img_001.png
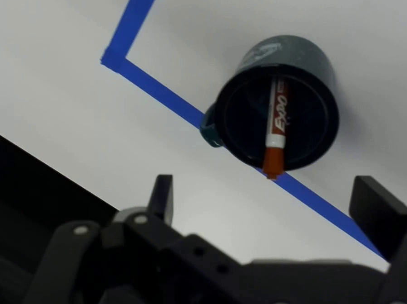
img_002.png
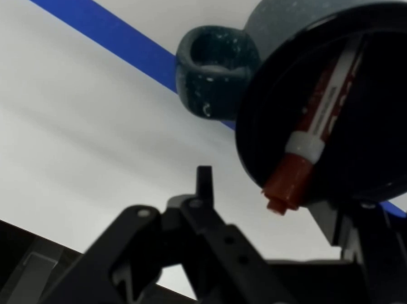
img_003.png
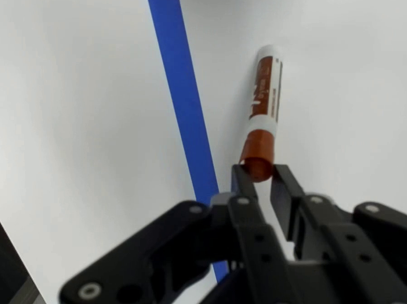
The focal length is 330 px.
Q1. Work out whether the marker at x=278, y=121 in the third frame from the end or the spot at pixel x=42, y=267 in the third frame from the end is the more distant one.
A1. The marker at x=278, y=121 in the third frame from the end is farther.

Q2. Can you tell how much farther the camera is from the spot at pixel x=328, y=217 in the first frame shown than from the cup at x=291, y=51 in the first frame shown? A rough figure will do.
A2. By about 17 centimetres.

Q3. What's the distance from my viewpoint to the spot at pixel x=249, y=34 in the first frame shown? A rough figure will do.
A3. Close to 33 centimetres.

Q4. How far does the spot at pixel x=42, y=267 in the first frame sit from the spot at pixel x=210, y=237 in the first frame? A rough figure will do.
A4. I get 46 centimetres.

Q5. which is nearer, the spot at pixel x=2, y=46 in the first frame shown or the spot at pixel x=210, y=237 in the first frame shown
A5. The spot at pixel x=2, y=46 in the first frame shown.

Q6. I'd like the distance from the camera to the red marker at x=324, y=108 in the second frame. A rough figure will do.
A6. About 17 centimetres from the camera.

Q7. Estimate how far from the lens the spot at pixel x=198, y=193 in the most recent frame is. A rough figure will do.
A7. 33 centimetres.

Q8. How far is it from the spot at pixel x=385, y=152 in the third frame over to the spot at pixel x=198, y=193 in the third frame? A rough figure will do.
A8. Estimated: 17 centimetres.

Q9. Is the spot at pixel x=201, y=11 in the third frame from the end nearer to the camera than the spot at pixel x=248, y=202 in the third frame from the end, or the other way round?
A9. It's the spot at pixel x=201, y=11 in the third frame from the end.

